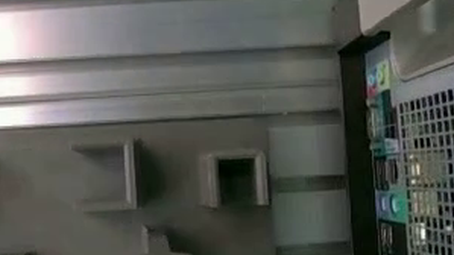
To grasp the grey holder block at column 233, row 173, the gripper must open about 3 cm.
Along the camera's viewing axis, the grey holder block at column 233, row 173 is 34 cm out.
